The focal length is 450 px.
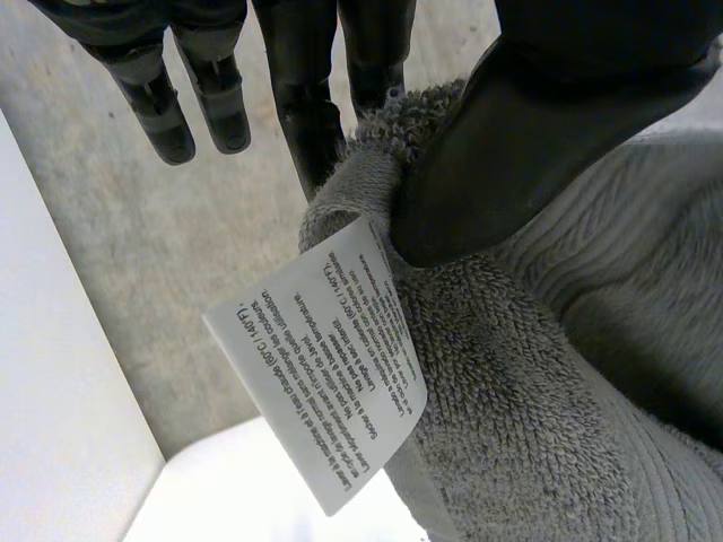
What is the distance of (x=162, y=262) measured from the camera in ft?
2.037

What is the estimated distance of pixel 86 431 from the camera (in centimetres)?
49.0

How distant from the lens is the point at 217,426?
657 mm

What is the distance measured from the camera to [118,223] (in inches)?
23.89

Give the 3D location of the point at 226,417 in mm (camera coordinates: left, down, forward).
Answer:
(203, 212, 658)

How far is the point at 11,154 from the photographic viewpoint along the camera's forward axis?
1.822 ft

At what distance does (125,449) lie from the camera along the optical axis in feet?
1.806

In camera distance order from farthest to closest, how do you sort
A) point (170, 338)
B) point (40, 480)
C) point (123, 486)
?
point (170, 338) > point (123, 486) > point (40, 480)

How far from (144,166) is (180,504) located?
0.432m

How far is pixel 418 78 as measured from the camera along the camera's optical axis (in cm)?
64.2

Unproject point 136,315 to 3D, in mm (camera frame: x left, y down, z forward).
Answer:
(320, 58, 624)

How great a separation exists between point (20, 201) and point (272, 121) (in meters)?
0.328

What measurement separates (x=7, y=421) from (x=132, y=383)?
24.3 centimetres

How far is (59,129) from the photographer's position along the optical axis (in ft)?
1.913

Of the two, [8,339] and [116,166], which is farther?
[116,166]

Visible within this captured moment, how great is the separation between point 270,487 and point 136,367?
0.296m

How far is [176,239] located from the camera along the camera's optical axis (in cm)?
62.0

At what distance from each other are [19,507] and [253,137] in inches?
18.94

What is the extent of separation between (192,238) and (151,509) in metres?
0.343

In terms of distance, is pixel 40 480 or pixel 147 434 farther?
pixel 147 434

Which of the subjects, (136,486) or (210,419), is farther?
(210,419)

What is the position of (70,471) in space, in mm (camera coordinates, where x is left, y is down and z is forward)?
(294, 198, 443)

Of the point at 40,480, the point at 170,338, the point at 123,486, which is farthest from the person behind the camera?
the point at 170,338
